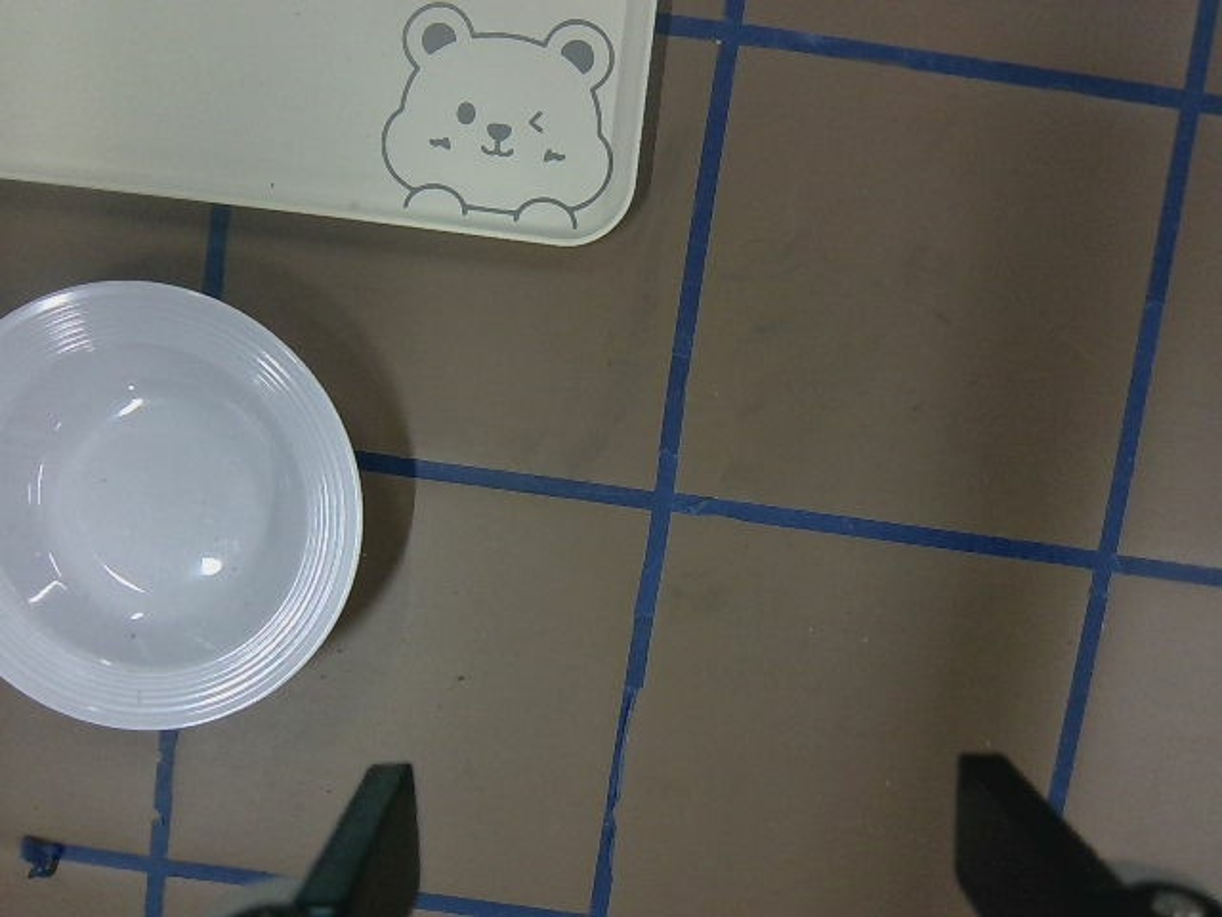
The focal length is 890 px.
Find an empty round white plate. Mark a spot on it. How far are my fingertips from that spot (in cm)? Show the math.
Where the fingertips would meet: at (680, 778), depth: about 16.0 cm
Empty round white plate: at (163, 501), depth: about 46.2 cm
Forward = object depth - fingertip depth = 46.2 - 16.0 = 30.2 cm
Right of the fingertips: about -24.7 cm
Down from the fingertips: about -3.5 cm
Straight-line distance = sqrt(forward^2 + right^2 + down^2) = sqrt(30.2^2 + (-24.7)^2 + (-3.5)^2) = 39.2 cm
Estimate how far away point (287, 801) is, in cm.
48.5
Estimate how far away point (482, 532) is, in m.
0.47
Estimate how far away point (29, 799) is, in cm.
48.6
